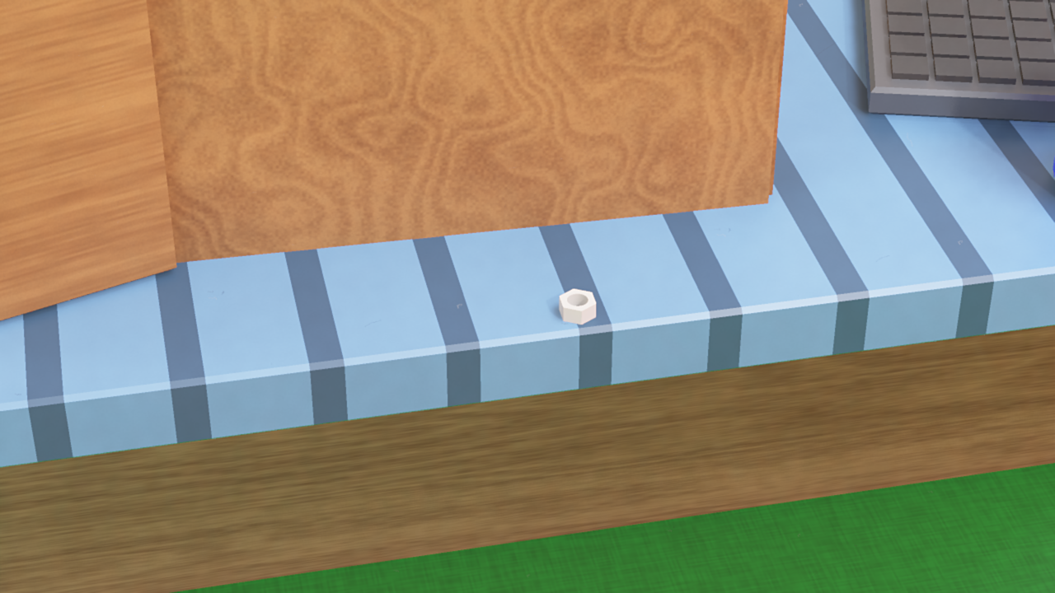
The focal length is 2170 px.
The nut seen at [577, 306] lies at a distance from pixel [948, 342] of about one hundred twenty-three centimetres.
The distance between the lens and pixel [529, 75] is eighty-five centimetres.
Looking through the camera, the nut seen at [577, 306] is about eighty-three centimetres away.
